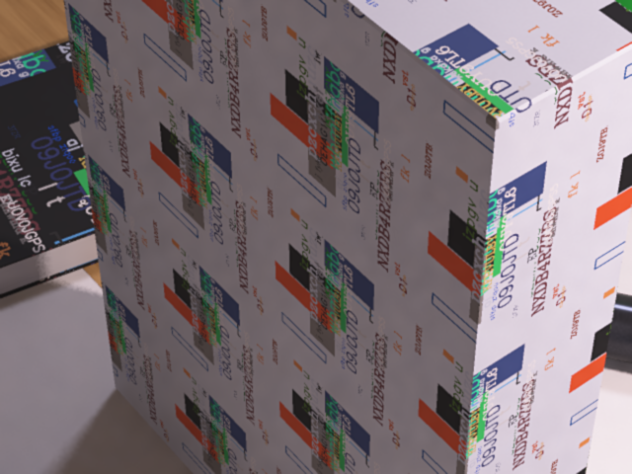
### Is pixel (x=261, y=382) at less than 26 cm from the camera? (yes/no)
no

### Which is closer: pixel (x=625, y=64), pixel (x=619, y=318)? Answer in a sentence.
Pixel (x=625, y=64) is closer.

### Is pixel (x=453, y=263) or is pixel (x=114, y=234) the farther one from the camera? Answer in a sentence.
The more distant is pixel (x=114, y=234).

### What's the camera's distance to pixel (x=32, y=283)? Answer in a sentence.
I'd say 76.2 cm.

### Give me the depth of pixel (x=290, y=65). Answer in a sentence.
The depth is 47.6 cm.

### Please estimate how far pixel (x=32, y=283) lies from pixel (x=619, y=318). Tell me briefly.
24.4 cm

